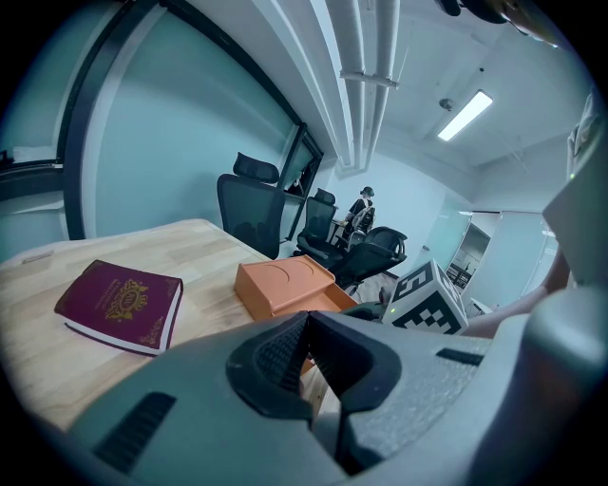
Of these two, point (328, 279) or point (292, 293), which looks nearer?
point (292, 293)

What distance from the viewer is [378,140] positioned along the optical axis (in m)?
2.61

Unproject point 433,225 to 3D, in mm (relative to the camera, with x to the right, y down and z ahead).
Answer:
(2836, -386, 2557)

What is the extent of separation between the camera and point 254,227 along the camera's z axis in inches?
35.88

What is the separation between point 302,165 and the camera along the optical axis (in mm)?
2155

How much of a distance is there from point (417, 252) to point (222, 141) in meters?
3.78

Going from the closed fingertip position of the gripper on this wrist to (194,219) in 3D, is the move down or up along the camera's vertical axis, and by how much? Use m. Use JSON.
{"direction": "up", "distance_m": 0.164}

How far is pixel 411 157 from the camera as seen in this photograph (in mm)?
2453

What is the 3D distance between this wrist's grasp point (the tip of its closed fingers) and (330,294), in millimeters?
353

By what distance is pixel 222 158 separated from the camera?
0.88 meters

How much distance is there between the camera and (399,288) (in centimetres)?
15.2

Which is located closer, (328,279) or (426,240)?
(328,279)

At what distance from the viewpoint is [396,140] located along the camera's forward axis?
2.48 meters

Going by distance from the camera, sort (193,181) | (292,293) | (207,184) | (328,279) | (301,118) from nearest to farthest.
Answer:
(292,293), (328,279), (193,181), (207,184), (301,118)

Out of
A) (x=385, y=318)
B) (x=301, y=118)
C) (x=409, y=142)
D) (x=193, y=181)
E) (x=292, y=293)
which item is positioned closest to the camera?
(x=385, y=318)

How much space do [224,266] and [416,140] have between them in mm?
4081

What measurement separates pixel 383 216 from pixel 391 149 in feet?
5.07

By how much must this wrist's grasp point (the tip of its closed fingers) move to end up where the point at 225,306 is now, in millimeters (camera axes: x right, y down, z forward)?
(-186, 88, 170)

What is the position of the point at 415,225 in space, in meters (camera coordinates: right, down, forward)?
(2.407, -0.381, 2.692)

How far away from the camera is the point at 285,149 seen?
1450 mm

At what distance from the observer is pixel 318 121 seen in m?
1.22

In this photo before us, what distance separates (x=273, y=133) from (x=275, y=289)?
1480mm

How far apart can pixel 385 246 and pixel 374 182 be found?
2.63 meters

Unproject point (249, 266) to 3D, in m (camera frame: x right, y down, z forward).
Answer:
(-0.133, 0.056, 0.324)

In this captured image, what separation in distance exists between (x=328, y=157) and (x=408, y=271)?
2.99 metres

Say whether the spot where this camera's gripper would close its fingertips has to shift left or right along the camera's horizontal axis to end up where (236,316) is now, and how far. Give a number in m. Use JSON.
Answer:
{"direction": "left", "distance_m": 0.156}

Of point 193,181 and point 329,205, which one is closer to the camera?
point 193,181
